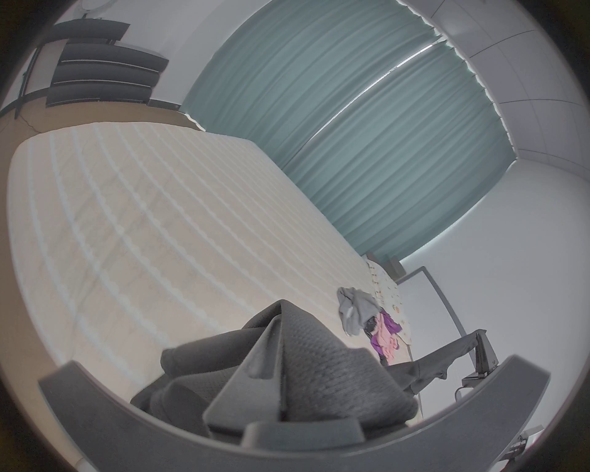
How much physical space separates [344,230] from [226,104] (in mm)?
1942

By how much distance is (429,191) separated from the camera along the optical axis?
4.323 feet

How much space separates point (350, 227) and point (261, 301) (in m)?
1.519

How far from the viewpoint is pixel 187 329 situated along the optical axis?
21.6cm

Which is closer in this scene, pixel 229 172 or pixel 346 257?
pixel 229 172

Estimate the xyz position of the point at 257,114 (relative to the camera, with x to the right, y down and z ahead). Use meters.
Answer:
(-0.384, -1.260, 1.380)

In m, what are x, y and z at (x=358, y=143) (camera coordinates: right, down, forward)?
(0.607, -0.868, 1.315)

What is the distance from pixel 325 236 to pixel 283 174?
1.989ft

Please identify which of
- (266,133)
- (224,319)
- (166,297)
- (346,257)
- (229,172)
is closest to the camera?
(166,297)

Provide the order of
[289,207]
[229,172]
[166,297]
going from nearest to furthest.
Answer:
[166,297]
[229,172]
[289,207]

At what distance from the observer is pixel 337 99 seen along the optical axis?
1171mm

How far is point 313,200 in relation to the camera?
65.52 inches

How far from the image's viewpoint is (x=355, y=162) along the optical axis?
1401mm

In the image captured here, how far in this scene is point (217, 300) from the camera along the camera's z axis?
293 mm

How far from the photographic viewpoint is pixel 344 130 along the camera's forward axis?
129.1cm

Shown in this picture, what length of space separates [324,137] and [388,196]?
862 millimetres

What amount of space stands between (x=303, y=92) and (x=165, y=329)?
1.856 metres

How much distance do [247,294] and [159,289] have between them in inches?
7.48

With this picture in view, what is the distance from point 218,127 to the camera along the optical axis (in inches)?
59.29

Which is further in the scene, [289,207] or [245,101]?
[245,101]

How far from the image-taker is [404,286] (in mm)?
1363

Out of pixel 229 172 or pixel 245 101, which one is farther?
pixel 245 101

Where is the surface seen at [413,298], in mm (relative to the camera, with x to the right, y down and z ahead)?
(1083, 574, 1184)
